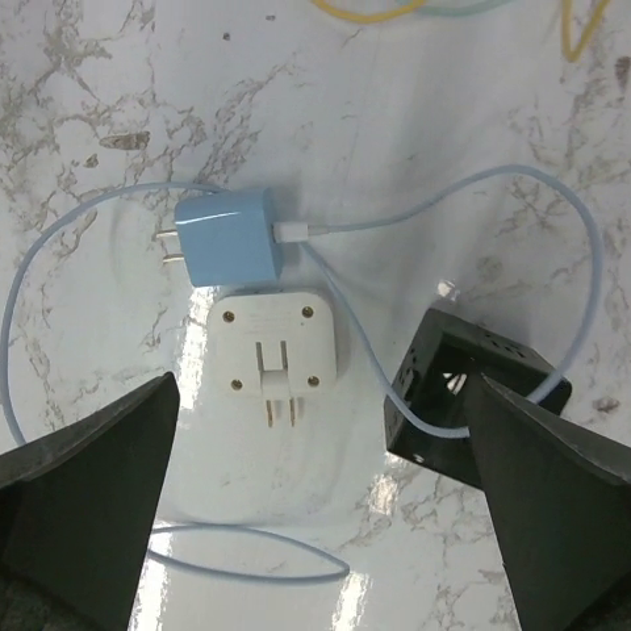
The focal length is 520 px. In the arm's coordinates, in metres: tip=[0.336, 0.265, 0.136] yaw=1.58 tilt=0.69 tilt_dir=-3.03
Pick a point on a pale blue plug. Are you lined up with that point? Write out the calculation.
Pale blue plug: at (225, 229)
Going straight down, the gripper lands at: (342, 315)
Error right in the picture ~ -0.052 m
Error up in the picture ~ 0.045 m
Picture right, in the arm's axes = (cos(yaw), sin(yaw)) = (cos(1.58), sin(1.58)) = (-0.009, 1.000)
Picture up, in the arm's axes = (-sin(yaw), cos(yaw)) = (-1.000, -0.009)
Move = error right * picture right + error up * picture up = -0.052 * (-0.009, 1.000) + 0.045 * (-1.000, -0.009) = (-0.045, -0.052) m
New position = tip + move = (0.336, 0.265) + (-0.045, -0.052) = (0.291, 0.213) m
Distance to move = sqrt((-0.045)**2 + (-0.052)**2) = 0.069 m
Lined up (within 0.02 m)? 0.069 >= 0.02, so no
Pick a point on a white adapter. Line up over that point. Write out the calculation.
White adapter: at (271, 341)
Going straight down, the gripper lands at: (342, 315)
Error right in the picture ~ -0.035 m
Error up in the picture ~ -0.011 m
Picture right, in the arm's axes = (cos(yaw), sin(yaw)) = (cos(1.58), sin(1.58)) = (-0.009, 1.000)
Picture up, in the arm's axes = (-sin(yaw), cos(yaw)) = (-1.000, -0.009)
Move = error right * picture right + error up * picture up = -0.035 * (-0.009, 1.000) + (-0.011) * (-1.000, -0.009) = (0.011, -0.035) m
New position = tip + move = (0.336, 0.265) + (0.011, -0.035) = (0.347, 0.230) m
Distance to move = sqrt(0.011**2 + (-0.035)**2) = 0.037 m
Lined up to begin with (within 0.02 m)? 0.037 >= 0.02, so no
